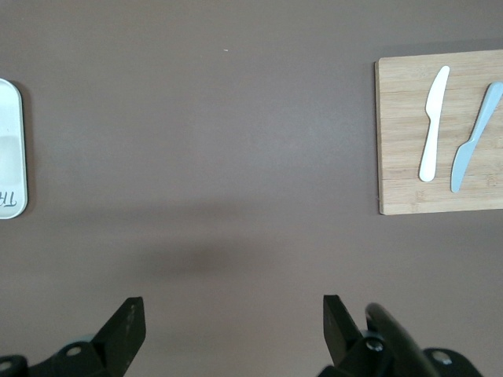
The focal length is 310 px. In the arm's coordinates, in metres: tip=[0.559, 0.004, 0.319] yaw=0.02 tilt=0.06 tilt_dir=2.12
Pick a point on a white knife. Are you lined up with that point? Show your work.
White knife: pixel (435, 97)
Where the gripper would land: (251, 214)
Offset right in the picture: about 0.279 m
Offset up in the picture: about 0.176 m
Picture right, in the arm's axes = (cos(yaw), sin(yaw)) = (cos(0.02), sin(0.02)) = (1.000, 0.020)
Picture up, in the arm's axes = (-sin(yaw), cos(yaw)) = (-0.020, 1.000)
Move = offset right * picture right + offset up * picture up = 0.279 * (1.000, 0.020) + 0.176 * (-0.020, 1.000) = (0.275, 0.182) m
Target = tip + move = (0.559, 0.004) + (0.275, 0.182) = (0.834, 0.186) m
Length of the move = sqrt(0.275^2 + 0.182^2) = 0.330 m
Lined up (within 0.02 m)? 0.330 >= 0.02, so no
